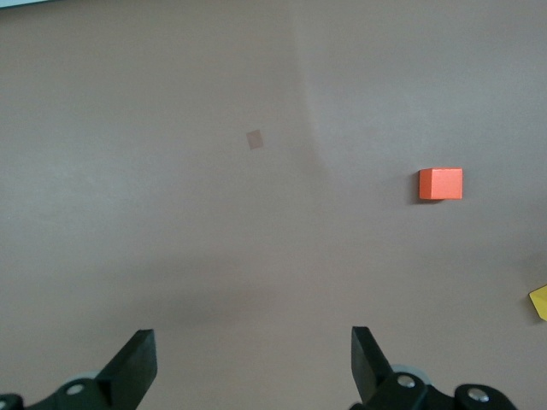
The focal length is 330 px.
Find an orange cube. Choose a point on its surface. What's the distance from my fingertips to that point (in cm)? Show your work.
Where the fingertips would meet: pixel (255, 333), depth: about 16.4 cm
Orange cube: pixel (439, 183), depth: about 51.4 cm
Ahead = object depth - fingertip depth = 51.4 - 16.4 = 35.0 cm
Right of the fingertips: about 26.5 cm
Down from the fingertips: about -10.2 cm
Distance = sqrt(ahead^2 + right^2 + down^2) = sqrt(35.0^2 + 26.5^2 + (-10.2)^2) = 45.1 cm
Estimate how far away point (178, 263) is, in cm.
58.0
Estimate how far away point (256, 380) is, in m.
0.589
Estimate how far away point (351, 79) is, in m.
0.554
